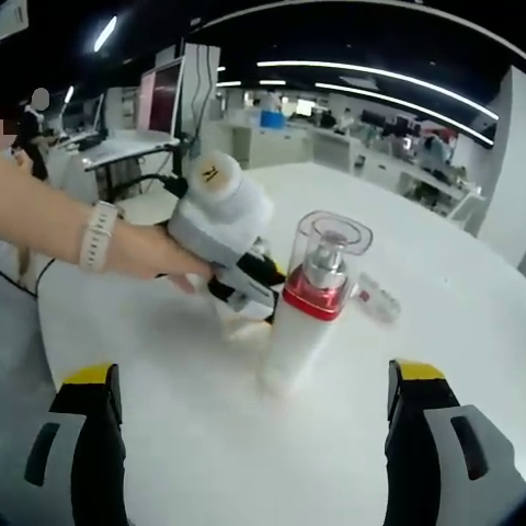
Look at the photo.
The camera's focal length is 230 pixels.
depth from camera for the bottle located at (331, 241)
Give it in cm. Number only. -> 11.1
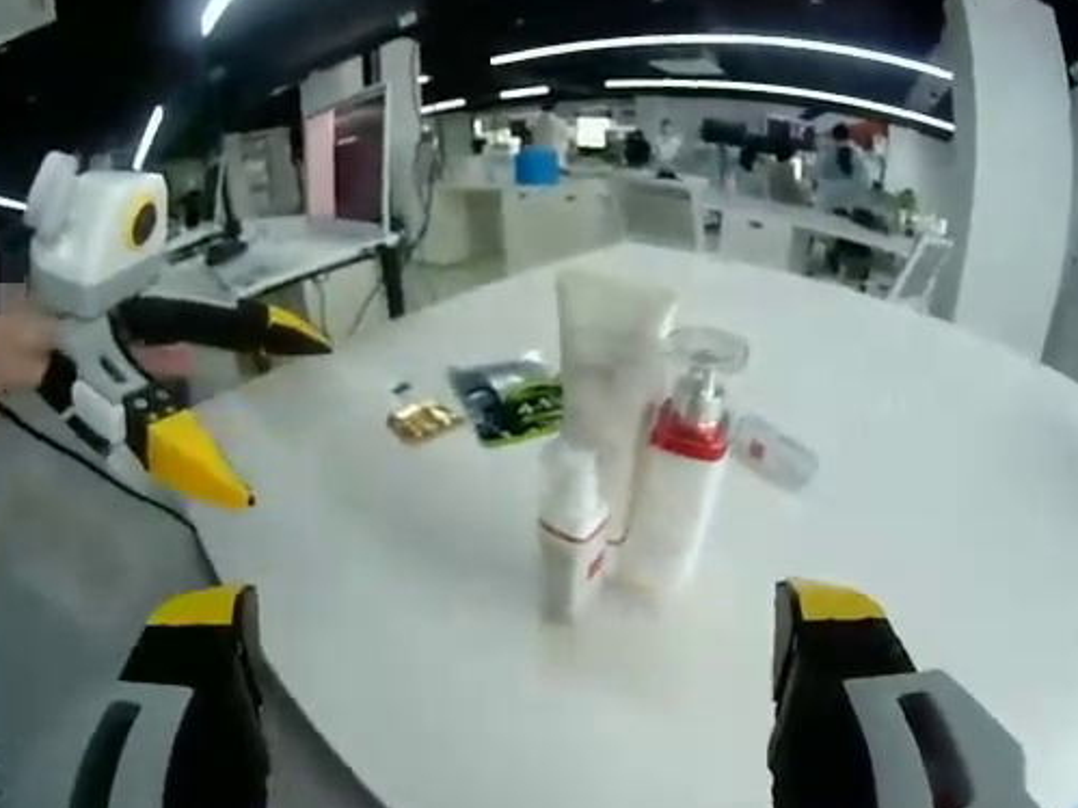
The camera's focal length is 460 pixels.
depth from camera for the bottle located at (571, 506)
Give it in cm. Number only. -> 20.3
